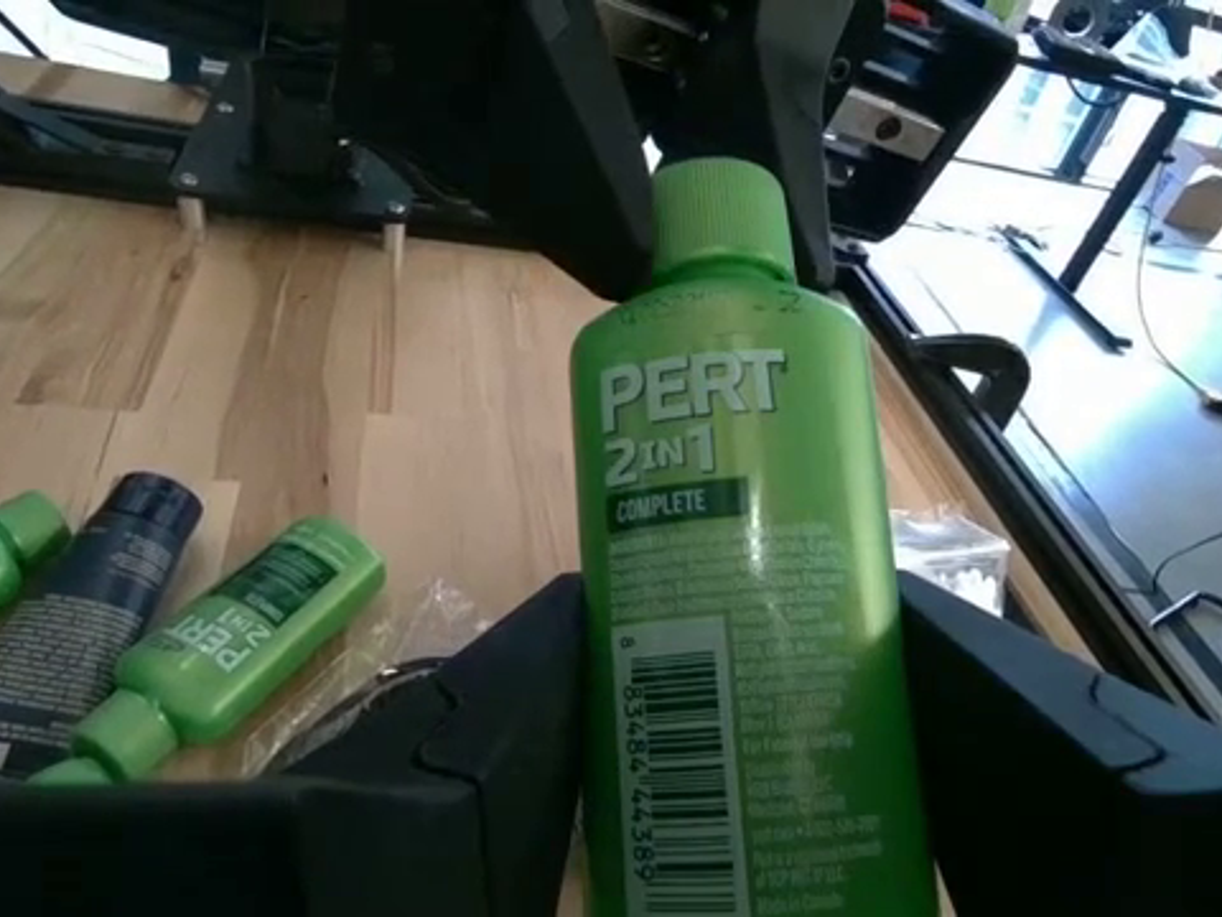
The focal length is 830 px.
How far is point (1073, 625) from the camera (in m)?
0.383
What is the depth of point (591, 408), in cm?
9.8
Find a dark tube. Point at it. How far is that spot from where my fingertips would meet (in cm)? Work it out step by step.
Where the fingertips would meet: at (748, 600), depth: about 10.9 cm
Dark tube: at (80, 612), depth: about 24.6 cm
Ahead = object depth - fingertip depth = 24.6 - 10.9 = 13.7 cm
Right of the fingertips: about -18.7 cm
Down from the fingertips: about 2.7 cm
Straight-line distance = sqrt(ahead^2 + right^2 + down^2) = sqrt(13.7^2 + (-18.7)^2 + 2.7^2) = 23.3 cm
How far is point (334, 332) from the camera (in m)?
0.414
